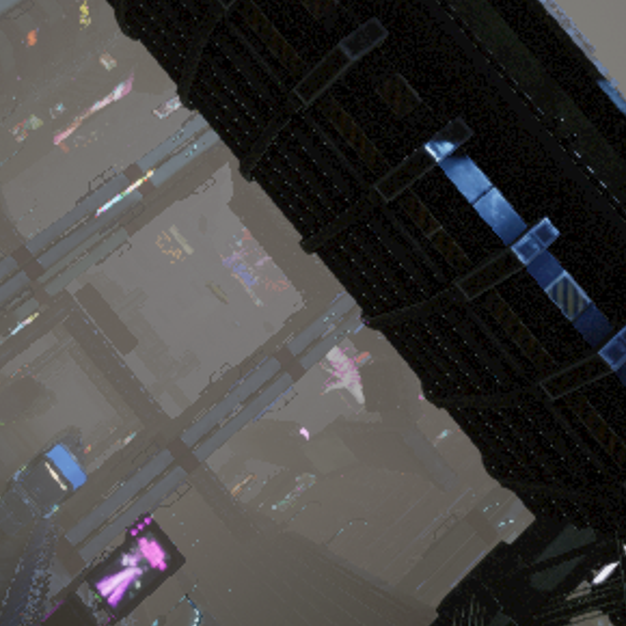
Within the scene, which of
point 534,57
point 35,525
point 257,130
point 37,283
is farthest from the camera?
point 37,283

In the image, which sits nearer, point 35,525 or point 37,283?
point 35,525

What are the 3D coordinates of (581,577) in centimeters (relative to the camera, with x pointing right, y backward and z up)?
(341, -1025, -352)

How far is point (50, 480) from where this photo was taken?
116 ft

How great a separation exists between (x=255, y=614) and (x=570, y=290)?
4576cm

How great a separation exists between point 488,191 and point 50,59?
238ft

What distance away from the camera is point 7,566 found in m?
29.2

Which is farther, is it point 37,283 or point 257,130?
point 37,283

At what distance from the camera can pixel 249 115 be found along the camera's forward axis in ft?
27.5

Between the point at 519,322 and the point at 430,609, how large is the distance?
33611 mm

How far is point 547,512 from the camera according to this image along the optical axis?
9.55 metres

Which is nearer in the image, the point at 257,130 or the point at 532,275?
the point at 532,275

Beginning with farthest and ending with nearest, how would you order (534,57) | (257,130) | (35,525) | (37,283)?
(37,283) > (35,525) > (257,130) > (534,57)

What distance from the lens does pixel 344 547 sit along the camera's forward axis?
242ft

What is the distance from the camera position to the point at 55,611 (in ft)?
75.4

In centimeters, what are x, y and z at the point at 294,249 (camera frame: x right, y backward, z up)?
(-211, -6041, 555)

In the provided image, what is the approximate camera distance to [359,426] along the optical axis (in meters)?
71.9

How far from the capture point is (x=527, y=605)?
9.90m

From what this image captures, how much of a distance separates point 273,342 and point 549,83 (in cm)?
4890

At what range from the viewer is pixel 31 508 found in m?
32.9

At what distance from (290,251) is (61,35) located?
32.8 meters

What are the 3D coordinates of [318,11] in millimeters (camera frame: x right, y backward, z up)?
(-10, -7247, 3112)

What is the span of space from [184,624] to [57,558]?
1767 centimetres
